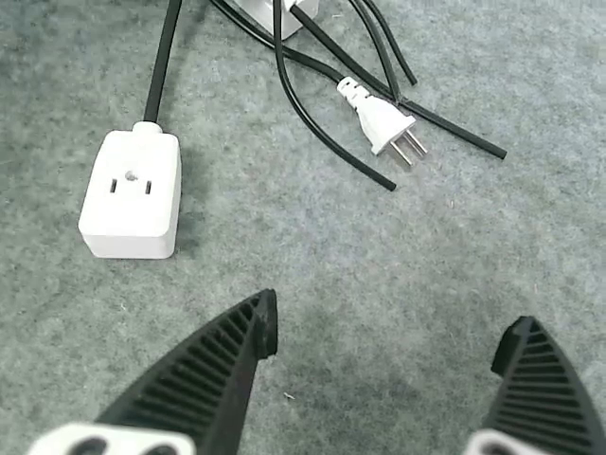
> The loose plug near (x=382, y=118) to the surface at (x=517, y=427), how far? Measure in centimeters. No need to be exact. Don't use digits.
Fifteen centimetres
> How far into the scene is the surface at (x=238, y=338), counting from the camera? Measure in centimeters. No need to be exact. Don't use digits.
Eleven centimetres
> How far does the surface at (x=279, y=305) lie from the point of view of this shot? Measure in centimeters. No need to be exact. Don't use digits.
Seventeen centimetres
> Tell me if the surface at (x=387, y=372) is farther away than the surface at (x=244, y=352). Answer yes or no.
Yes
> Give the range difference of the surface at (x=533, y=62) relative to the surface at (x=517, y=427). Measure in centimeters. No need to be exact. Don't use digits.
Seventeen centimetres
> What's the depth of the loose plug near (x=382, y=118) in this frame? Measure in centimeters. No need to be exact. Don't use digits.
Twenty centimetres
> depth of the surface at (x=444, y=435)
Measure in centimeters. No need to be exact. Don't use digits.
Sixteen centimetres
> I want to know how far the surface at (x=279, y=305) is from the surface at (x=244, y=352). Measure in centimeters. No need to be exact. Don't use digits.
Seven centimetres
